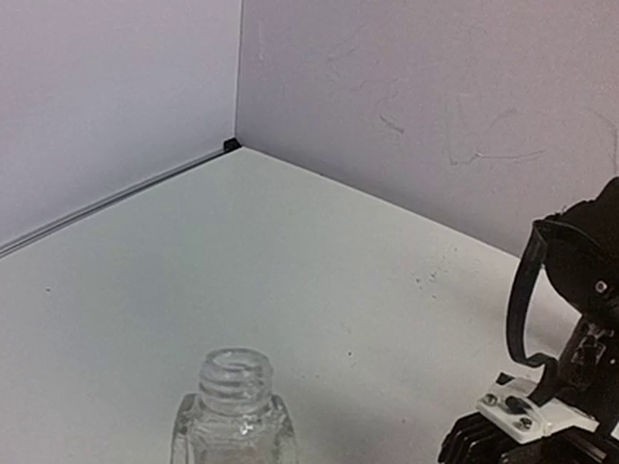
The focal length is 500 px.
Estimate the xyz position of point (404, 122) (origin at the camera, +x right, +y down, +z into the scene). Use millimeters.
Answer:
(148, -166, 745)

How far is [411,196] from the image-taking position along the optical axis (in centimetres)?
78.7

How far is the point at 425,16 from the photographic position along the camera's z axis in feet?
2.17

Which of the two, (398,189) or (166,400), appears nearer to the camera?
(166,400)

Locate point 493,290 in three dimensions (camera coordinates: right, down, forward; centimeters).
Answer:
(23.5, 7.2, 60.3)

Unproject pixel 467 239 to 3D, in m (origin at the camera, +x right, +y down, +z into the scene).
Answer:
(0.231, 0.010, 0.705)

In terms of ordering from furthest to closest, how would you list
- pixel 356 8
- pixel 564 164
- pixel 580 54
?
pixel 356 8 > pixel 564 164 > pixel 580 54

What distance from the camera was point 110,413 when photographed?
14.84 inches

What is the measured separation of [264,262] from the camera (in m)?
0.60

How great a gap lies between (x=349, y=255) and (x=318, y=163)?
279mm

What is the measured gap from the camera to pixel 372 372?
46.4 centimetres

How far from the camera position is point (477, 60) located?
2.116 feet

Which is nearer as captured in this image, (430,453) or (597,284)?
(597,284)

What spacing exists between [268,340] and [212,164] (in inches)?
16.31

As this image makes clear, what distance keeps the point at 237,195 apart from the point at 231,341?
30.8cm

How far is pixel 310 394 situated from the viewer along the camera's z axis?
1.416 ft

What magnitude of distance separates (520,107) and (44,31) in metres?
0.63

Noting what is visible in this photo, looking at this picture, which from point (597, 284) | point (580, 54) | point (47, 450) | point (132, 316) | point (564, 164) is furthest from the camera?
point (564, 164)

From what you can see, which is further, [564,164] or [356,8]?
[356,8]

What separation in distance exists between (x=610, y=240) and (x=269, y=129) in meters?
0.73

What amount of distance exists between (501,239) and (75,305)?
1.957 feet

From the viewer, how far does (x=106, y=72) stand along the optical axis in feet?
2.07

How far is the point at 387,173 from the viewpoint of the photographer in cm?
79.7
